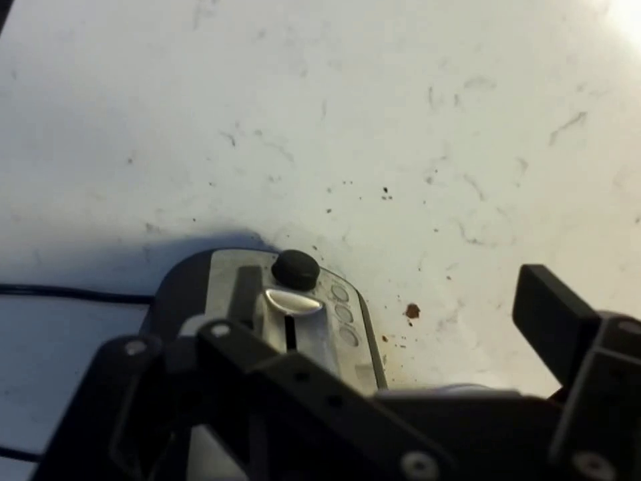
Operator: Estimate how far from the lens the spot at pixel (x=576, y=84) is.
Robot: Around 312 mm
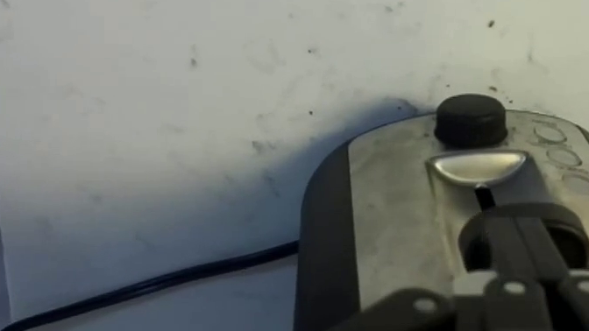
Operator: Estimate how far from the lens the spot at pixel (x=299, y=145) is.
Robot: Around 312 mm
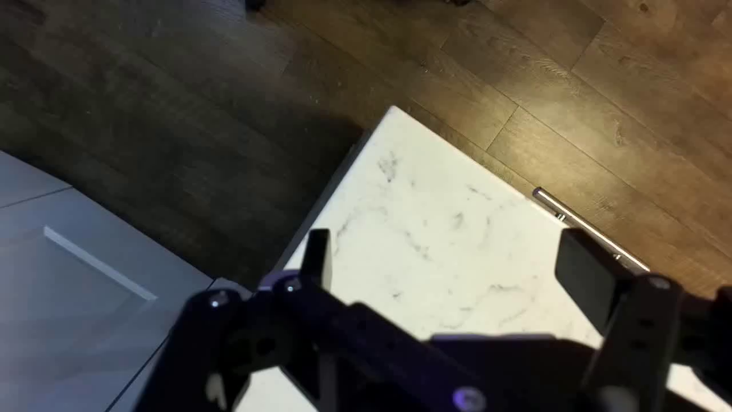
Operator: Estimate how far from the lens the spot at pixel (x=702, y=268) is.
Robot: Around 1240 mm
